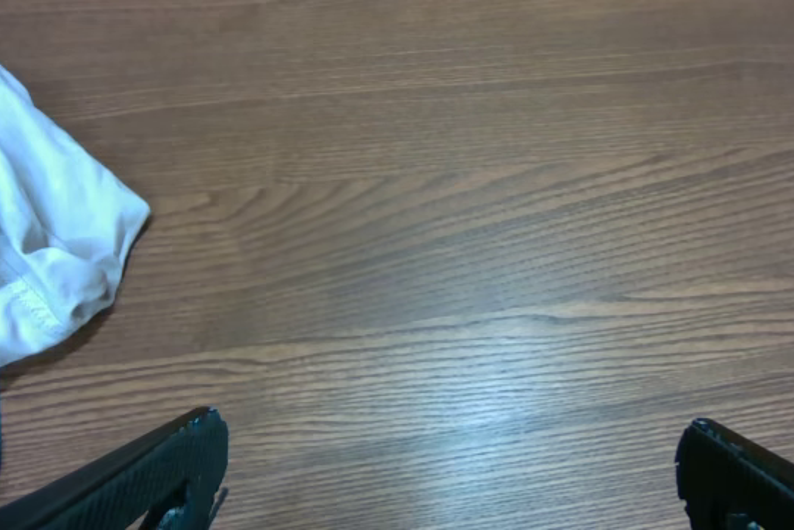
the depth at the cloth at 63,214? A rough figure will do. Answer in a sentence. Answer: The cloth at 63,214 lies at roughly 0.30 m from the camera.
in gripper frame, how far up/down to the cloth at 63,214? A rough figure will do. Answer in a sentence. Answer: The up/down offset of the cloth at 63,214 from the tool axis, in the gripper frame, is 0.03 m down.
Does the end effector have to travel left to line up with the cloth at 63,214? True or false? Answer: True
